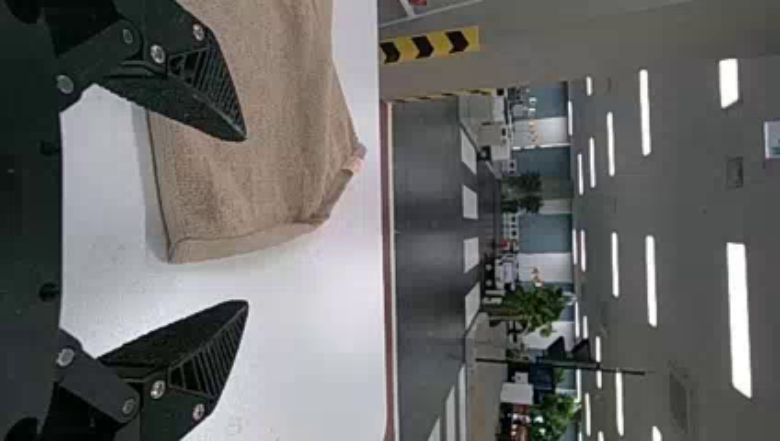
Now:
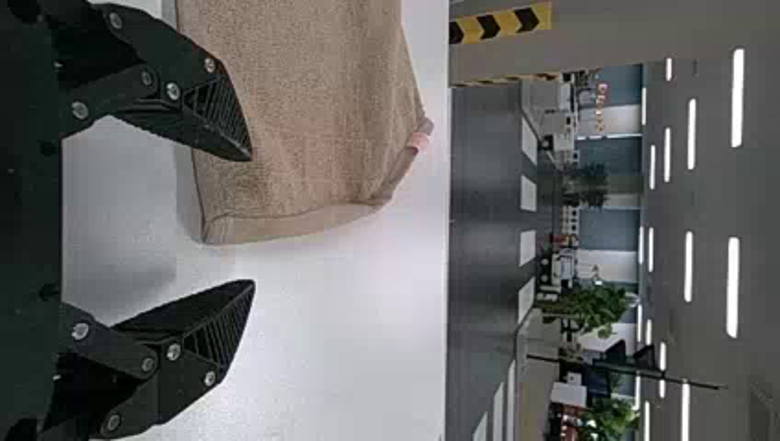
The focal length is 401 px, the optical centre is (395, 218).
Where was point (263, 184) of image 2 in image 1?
[218, 211]
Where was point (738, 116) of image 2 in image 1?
[647, 128]
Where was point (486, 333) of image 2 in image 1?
[435, 340]
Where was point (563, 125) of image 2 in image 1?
[499, 137]
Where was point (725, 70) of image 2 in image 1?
[635, 86]
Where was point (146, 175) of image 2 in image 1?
[119, 208]
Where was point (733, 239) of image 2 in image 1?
[649, 237]
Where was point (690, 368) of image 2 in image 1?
[621, 357]
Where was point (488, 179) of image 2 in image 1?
[430, 189]
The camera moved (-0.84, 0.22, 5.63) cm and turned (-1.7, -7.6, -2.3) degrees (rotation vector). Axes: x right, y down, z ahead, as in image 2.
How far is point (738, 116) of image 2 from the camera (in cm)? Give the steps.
Same point in image 1: (647, 128)
Lens distortion: small
With the camera's turn undone = (647, 128) rotated by (1.7, 7.6, 2.3) degrees = (735, 118)
Shift in x = 735 - 738 = -3 px, too small to triangulate
Depth by eye: about 493.8 cm
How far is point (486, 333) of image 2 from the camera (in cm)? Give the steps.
Same point in image 1: (435, 340)
Lens distortion: small
With the camera's turn undone = (435, 340) rotated by (1.7, 7.6, 2.3) degrees = (484, 332)
Shift in x = 484 - 486 = -2 px, too small to triangulate
Depth by eye: about 440.8 cm
